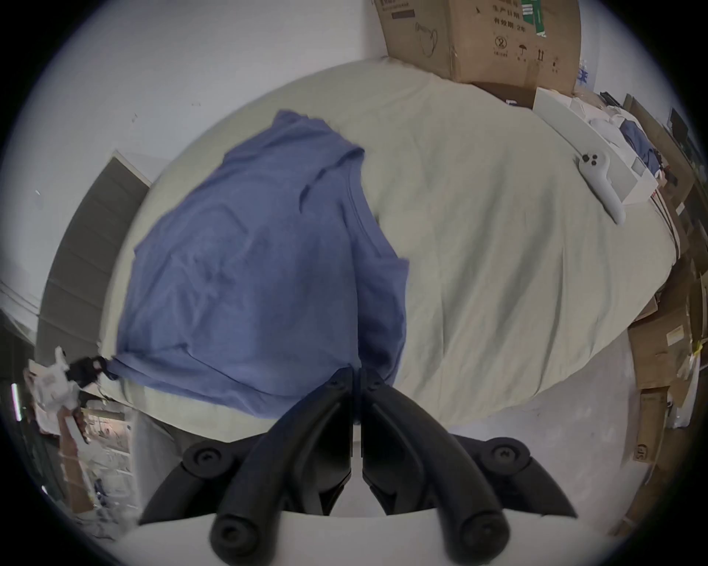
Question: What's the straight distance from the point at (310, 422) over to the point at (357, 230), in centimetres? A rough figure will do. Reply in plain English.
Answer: approx 18 centimetres

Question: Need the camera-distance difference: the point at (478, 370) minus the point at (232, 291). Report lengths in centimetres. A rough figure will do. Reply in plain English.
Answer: Something like -9 centimetres.

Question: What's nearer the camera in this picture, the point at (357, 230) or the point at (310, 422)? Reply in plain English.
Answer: Should be the point at (310, 422).

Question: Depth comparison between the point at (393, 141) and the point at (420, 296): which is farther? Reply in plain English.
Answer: The farther one is the point at (393, 141).

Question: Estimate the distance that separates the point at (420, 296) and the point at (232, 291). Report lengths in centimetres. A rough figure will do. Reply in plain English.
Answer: They're about 21 centimetres apart.

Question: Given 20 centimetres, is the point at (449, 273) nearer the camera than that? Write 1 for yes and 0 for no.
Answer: 1

